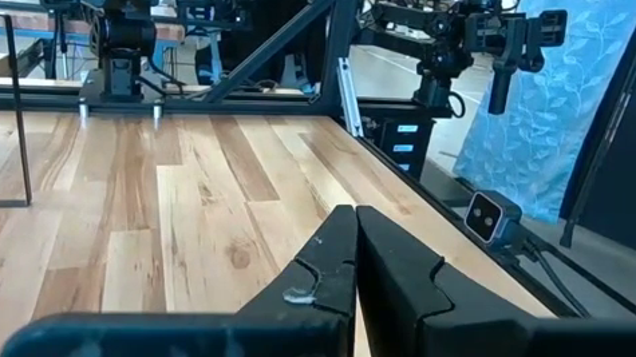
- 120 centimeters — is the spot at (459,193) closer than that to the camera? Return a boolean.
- False
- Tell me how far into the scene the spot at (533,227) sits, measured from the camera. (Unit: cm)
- 245.5 centimeters.
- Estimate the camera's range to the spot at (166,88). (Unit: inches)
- 30.6 inches.
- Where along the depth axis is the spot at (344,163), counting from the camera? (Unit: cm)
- 64.6 centimeters.
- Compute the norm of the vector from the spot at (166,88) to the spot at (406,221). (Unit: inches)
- 19.9 inches.
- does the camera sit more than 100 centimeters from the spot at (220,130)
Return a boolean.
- False
